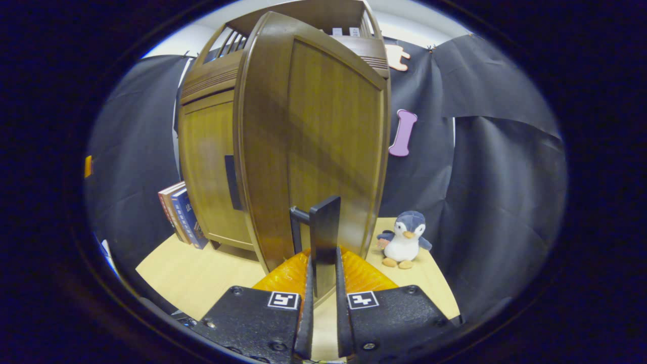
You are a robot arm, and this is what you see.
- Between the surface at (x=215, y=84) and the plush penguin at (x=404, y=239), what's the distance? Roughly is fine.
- 74 cm
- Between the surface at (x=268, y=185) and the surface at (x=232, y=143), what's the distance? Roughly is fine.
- 30 cm
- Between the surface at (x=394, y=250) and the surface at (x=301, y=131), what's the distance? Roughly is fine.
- 53 cm
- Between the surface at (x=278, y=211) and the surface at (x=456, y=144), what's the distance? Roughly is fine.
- 112 cm
